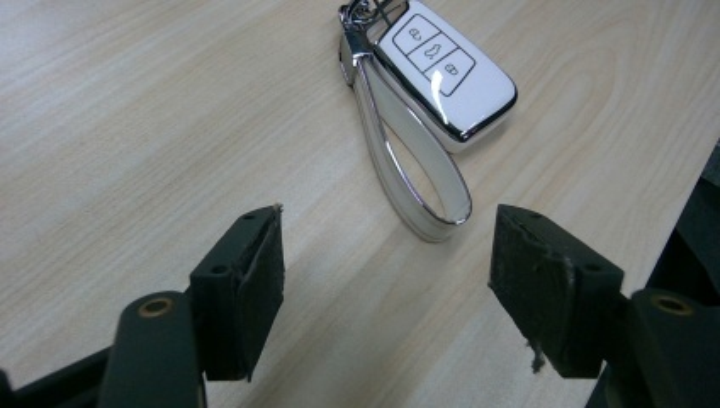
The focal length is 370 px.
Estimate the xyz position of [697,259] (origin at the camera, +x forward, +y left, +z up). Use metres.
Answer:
(0.224, -0.206, -0.034)

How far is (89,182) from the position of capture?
0.414 ft

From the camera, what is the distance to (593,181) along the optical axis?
0.497 ft

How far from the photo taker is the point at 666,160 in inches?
6.32

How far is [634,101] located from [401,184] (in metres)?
0.132

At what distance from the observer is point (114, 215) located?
0.123m

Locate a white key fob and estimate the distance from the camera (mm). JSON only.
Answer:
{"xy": [445, 72], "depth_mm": 142}

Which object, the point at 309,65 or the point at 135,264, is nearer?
the point at 135,264

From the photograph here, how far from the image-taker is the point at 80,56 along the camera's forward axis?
14.6 cm

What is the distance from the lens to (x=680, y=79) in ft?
0.597

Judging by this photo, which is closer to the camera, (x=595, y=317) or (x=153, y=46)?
(x=595, y=317)

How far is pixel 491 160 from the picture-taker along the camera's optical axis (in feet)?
0.489

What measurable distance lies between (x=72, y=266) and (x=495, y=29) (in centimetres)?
20.0

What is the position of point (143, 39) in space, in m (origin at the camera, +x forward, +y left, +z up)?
(0.153, 0.090, 0.069)

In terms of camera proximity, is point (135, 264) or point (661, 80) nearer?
point (135, 264)

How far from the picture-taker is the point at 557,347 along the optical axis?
0.231ft

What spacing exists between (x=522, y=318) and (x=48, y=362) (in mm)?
129

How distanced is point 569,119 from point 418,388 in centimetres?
13.0
